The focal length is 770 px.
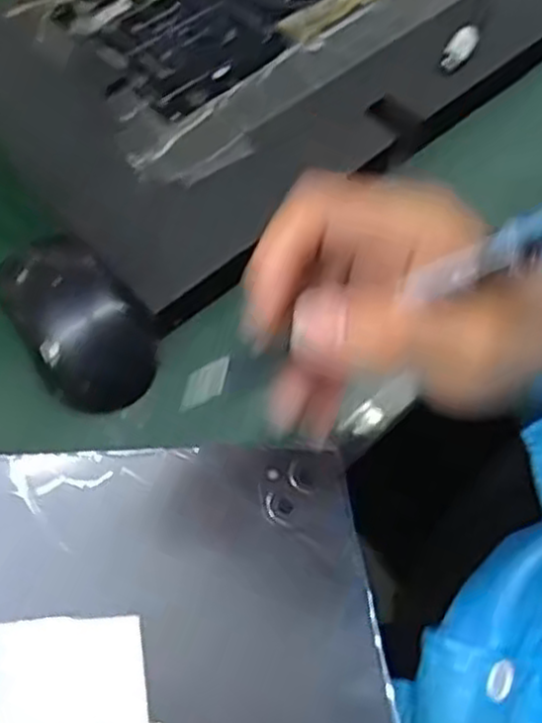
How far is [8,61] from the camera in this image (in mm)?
461

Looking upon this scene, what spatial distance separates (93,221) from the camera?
0.419 m

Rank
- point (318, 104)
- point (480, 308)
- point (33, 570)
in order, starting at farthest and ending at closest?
point (318, 104) > point (33, 570) > point (480, 308)

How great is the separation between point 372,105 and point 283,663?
0.325 meters

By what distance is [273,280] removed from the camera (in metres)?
0.261

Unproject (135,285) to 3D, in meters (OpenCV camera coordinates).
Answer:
(-0.073, -0.040, 0.408)

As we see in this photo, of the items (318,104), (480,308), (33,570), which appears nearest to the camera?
(480,308)

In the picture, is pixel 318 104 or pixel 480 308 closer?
pixel 480 308

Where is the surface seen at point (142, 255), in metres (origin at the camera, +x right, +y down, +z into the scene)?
(-0.070, -0.058, 0.414)

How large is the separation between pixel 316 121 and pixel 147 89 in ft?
0.341

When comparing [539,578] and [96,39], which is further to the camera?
[96,39]

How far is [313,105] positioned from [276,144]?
0.036 metres

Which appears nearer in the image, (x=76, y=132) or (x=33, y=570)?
(x=33, y=570)

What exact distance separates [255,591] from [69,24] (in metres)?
0.375

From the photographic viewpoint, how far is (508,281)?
0.856 ft

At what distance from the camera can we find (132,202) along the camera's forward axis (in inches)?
16.96

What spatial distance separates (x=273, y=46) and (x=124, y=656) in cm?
38.3

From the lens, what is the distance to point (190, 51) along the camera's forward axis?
19.11 inches

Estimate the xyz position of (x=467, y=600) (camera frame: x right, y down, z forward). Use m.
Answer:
(0.110, 0.135, 0.438)

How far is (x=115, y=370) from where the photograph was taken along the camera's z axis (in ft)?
1.319

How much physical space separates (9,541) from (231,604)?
0.097 m

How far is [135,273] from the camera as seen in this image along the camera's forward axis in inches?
16.14

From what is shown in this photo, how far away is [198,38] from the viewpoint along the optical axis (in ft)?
1.609
